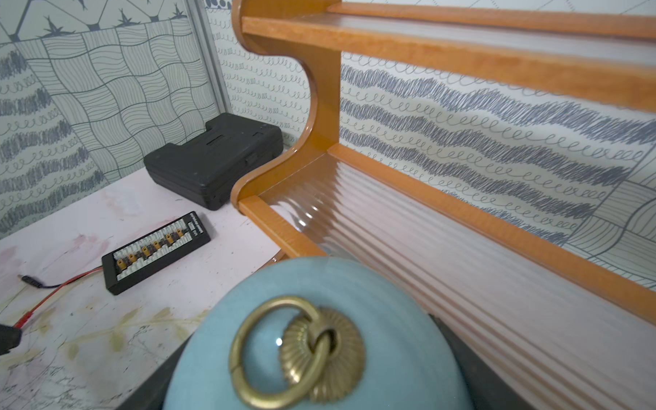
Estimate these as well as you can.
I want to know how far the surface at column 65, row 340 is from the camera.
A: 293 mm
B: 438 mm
A: 293 mm
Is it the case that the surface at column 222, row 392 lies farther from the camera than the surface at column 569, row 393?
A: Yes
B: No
B: No
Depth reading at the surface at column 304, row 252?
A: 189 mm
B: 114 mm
A: 189 mm
